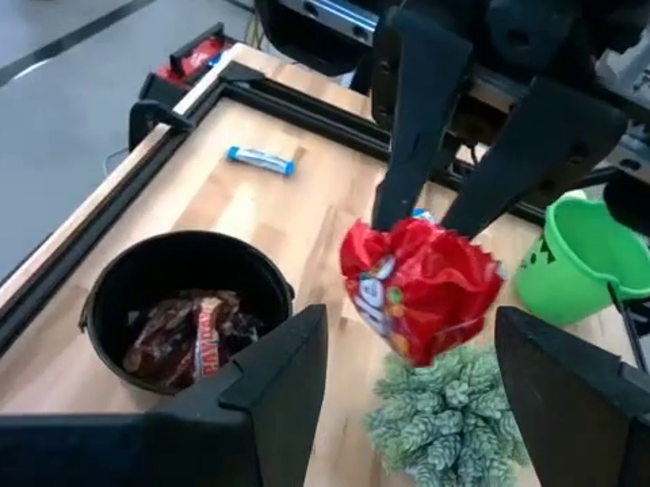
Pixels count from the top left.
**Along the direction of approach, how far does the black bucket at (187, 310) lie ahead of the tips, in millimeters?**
~240 mm

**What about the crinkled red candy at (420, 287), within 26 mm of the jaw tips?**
yes

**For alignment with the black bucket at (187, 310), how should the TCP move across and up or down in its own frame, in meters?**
left by 0.172 m, then down by 0.124 m

